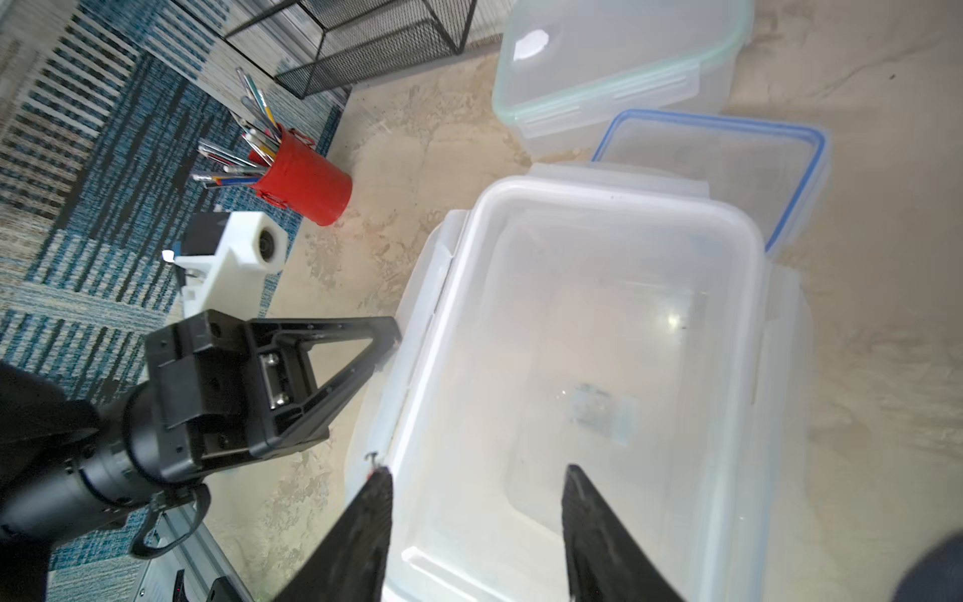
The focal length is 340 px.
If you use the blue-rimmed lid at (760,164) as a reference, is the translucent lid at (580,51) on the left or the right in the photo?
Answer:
Left
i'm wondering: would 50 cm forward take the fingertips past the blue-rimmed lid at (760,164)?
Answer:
Yes
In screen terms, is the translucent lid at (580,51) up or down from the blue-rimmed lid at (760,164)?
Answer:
Up
